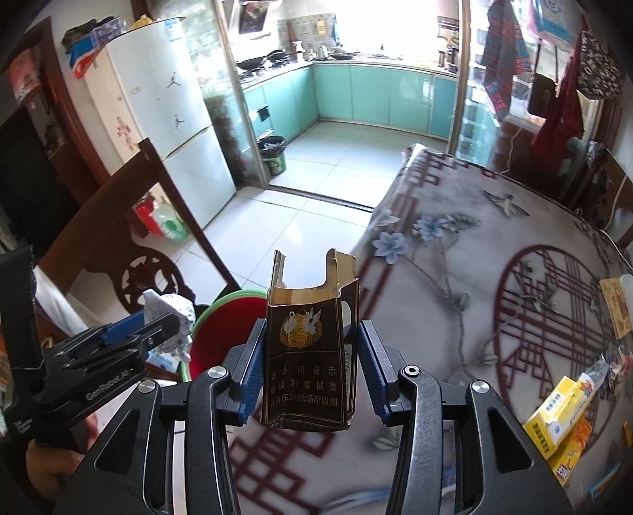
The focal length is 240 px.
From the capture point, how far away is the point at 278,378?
0.333 ft

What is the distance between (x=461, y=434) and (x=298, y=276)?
124.2cm

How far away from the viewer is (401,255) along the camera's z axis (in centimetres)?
36.9

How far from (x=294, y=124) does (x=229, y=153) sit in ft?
2.94

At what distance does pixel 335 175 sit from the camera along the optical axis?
1.81m

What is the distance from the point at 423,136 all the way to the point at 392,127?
0.35 meters

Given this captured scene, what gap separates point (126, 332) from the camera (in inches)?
6.63

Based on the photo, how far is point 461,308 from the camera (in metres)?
0.30

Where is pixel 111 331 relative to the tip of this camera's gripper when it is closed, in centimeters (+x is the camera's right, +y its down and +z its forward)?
(-18.1, 2.7, 2.6)

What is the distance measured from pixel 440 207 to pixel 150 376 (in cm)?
75.5

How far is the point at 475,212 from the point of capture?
40.7cm

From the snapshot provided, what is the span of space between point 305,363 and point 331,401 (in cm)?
2.1

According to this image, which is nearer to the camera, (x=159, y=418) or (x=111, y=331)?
(x=159, y=418)

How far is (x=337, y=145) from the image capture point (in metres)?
2.12

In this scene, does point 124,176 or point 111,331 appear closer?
point 111,331

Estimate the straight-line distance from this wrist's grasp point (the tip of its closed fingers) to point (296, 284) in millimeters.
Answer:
1139

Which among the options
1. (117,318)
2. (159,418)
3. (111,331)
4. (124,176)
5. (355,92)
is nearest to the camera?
(159,418)

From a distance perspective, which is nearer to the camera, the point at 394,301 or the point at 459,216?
the point at 394,301

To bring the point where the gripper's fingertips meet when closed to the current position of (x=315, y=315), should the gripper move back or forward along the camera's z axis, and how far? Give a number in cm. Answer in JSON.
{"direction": "back", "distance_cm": 1.8}

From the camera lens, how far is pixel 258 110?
5.593 ft

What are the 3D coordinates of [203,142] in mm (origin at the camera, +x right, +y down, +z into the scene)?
(-710, -774, 1347)

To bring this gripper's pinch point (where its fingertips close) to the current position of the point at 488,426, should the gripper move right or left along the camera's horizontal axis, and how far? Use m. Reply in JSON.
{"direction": "right", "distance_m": 0.051}

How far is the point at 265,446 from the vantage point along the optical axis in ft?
0.74

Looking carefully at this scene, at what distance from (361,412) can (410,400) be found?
21.9 centimetres

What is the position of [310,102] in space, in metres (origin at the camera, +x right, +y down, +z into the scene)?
(-0.016, -1.741, 2.290)

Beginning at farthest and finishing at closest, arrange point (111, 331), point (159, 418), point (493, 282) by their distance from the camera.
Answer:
point (493, 282) → point (111, 331) → point (159, 418)

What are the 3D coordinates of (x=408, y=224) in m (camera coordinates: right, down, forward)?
(0.172, -0.063, 0.406)
